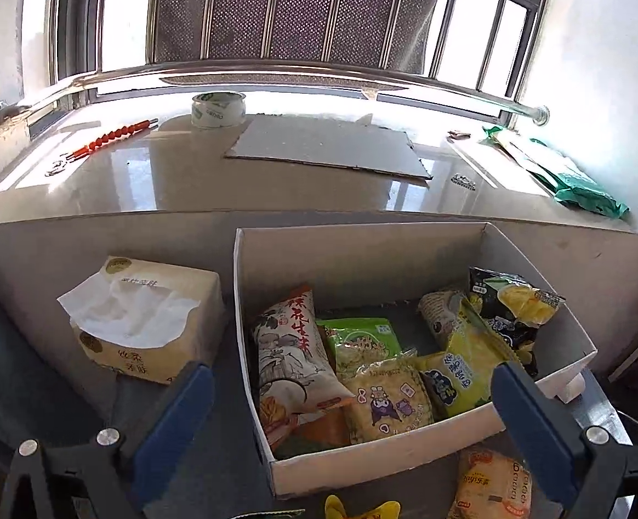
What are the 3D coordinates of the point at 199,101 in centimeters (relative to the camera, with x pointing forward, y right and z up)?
(50.0, -20.6, 26.4)

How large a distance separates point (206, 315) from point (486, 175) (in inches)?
18.51

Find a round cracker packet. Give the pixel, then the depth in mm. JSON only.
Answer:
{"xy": [490, 498], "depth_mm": 207}

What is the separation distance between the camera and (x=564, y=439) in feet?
0.185

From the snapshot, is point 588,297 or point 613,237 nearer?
point 613,237

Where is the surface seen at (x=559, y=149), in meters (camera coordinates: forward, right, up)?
(0.685, 0.622, 0.297)

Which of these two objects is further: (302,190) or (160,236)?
(302,190)

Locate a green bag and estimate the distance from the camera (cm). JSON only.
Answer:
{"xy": [559, 171], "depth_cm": 51.5}

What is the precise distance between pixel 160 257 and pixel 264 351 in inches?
6.71

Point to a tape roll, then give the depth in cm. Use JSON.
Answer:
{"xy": [217, 109], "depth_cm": 49.9}

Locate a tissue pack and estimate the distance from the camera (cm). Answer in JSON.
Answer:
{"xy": [147, 319], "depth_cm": 25.3}

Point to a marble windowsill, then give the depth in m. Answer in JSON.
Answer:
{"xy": [196, 181], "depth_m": 0.366}

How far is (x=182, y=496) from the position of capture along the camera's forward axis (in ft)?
0.691

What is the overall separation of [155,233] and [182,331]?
13.8cm

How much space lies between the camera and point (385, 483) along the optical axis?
0.784 feet

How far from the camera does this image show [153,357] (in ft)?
0.842

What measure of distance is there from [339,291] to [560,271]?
1.334 ft

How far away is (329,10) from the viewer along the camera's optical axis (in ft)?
1.835

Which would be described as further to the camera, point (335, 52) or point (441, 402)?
point (335, 52)

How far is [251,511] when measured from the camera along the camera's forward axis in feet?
0.695

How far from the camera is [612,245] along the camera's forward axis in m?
0.463

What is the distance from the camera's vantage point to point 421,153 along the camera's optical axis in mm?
521

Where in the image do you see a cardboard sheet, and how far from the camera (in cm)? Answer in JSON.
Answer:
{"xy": [329, 148], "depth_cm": 47.1}
